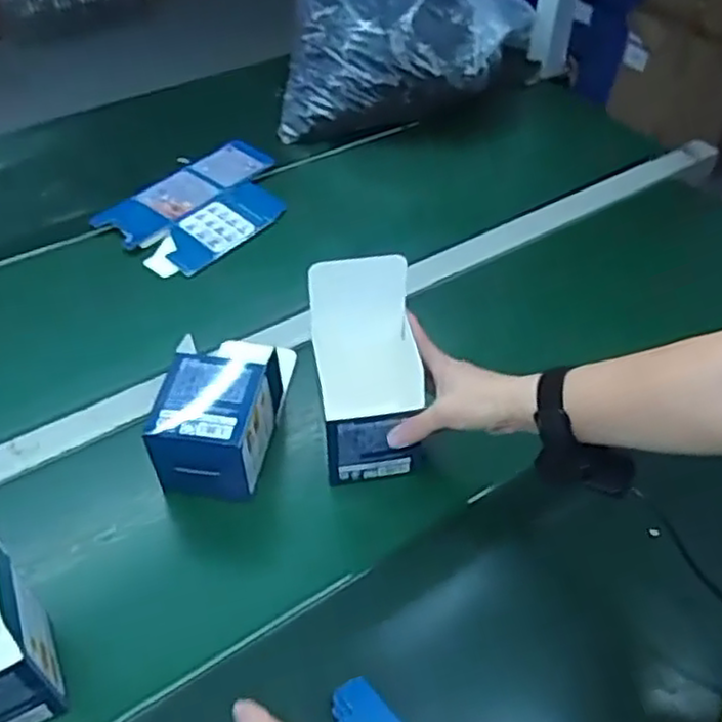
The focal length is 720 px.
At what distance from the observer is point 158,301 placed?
2.654ft

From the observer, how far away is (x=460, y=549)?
60.0 cm

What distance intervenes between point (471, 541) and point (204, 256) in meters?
0.452

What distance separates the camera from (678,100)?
2158mm

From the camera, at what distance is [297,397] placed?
709mm

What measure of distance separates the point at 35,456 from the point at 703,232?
0.869 metres

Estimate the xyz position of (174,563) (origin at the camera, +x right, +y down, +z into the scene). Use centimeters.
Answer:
(-15.8, 17.1, 61.1)

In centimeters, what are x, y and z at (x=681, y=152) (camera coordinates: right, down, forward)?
(45.4, -29.7, 101.9)

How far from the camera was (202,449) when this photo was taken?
0.580 m

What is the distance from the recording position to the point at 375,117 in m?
1.025

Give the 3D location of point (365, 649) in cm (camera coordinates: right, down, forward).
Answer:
(0.2, 21.8, 54.5)

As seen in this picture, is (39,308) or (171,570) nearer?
(171,570)

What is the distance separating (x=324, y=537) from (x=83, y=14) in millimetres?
2556

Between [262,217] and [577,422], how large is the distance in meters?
0.506

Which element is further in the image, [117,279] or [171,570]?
[117,279]

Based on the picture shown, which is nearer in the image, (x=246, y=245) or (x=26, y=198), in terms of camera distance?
(x=246, y=245)

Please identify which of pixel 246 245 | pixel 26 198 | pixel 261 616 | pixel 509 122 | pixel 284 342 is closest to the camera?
pixel 261 616

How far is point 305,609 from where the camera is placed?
1.795 ft

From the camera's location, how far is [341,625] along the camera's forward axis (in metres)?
0.547

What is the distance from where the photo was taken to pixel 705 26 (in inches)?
75.27

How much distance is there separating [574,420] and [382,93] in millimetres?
629

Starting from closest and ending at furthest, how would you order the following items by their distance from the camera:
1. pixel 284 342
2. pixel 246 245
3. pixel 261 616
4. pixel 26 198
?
pixel 261 616 → pixel 284 342 → pixel 246 245 → pixel 26 198
